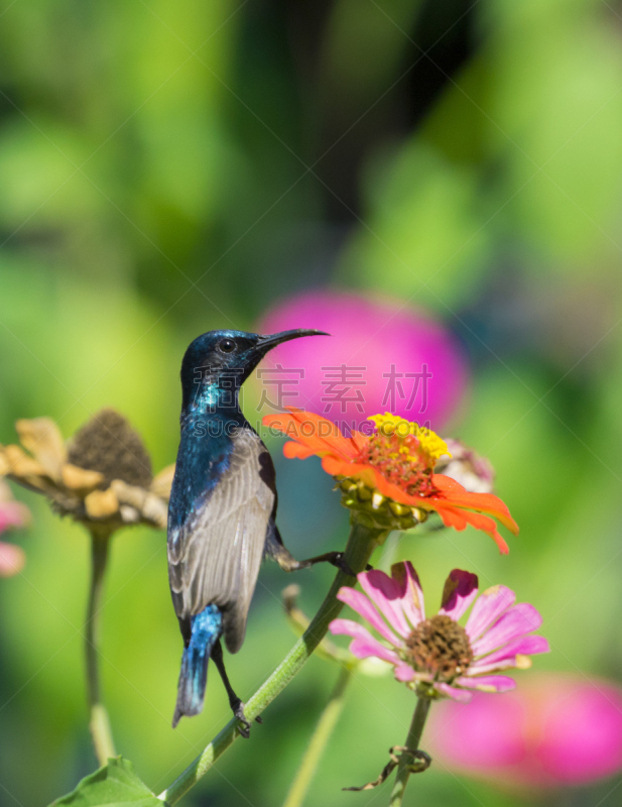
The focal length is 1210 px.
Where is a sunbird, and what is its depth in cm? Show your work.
Pixel: (222, 510)
Edges: (198, 713), (231, 332)
Size in pixels = sqrt((231 - 198)^2 + (713 - 332)^2) = 382 px
True size ≈ 8.6 cm
Distance from the camera = focal length * true size / size in pixels = 1210 * 8.6 / 382 = 27.2 cm
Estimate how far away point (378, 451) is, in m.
0.28
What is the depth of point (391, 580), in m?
0.26
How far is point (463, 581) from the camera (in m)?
0.26
